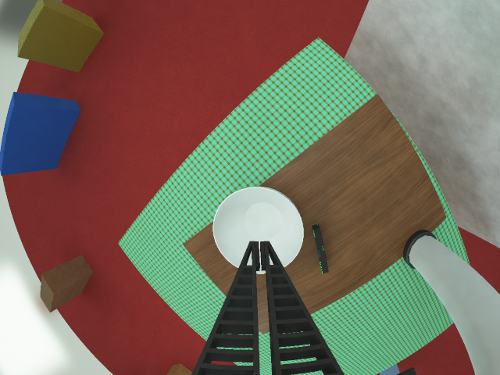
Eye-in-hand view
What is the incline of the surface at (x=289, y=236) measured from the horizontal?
about 48 degrees
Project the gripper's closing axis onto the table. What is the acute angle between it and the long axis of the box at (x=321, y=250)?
about 73 degrees
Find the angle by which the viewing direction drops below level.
about 75 degrees
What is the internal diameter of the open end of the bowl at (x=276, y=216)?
about 0.155 m
